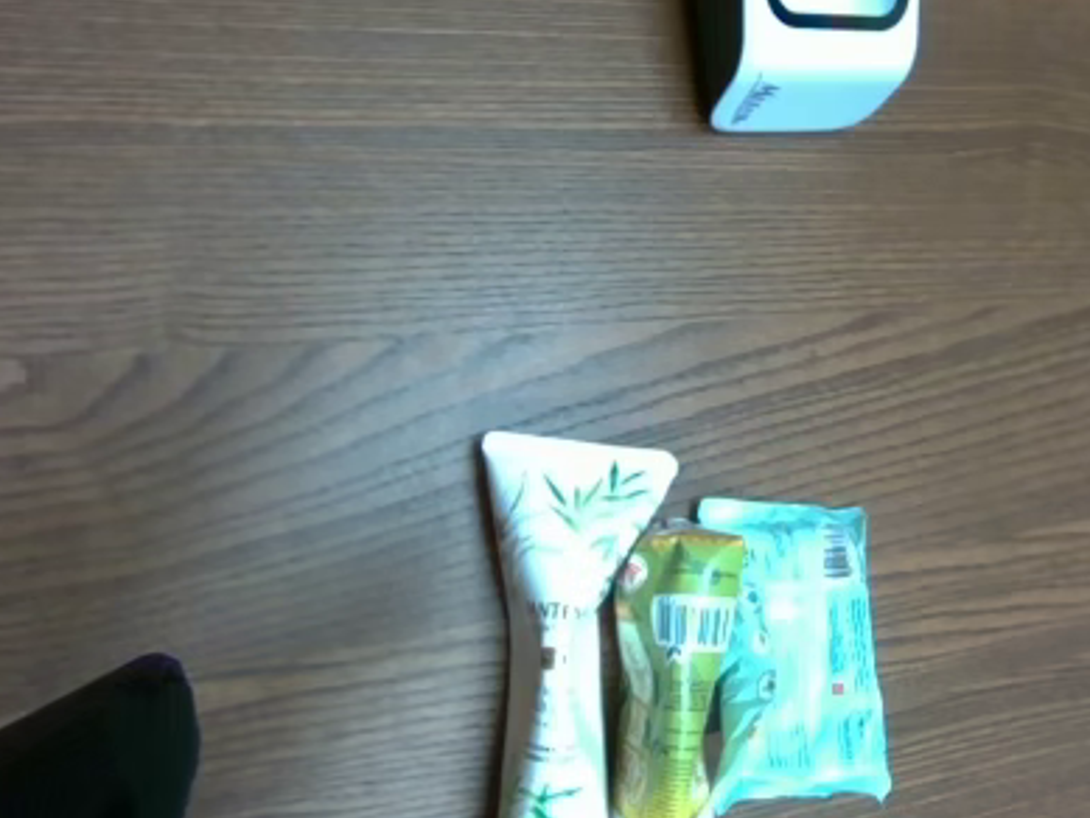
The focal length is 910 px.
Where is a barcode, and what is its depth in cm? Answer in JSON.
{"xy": [693, 620], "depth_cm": 34.3}
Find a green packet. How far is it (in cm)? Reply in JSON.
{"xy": [805, 749], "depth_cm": 36.9}
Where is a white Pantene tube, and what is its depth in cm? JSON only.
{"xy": [575, 491], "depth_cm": 36.5}
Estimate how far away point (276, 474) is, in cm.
35.2
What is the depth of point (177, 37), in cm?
35.9
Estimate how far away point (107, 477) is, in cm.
33.1
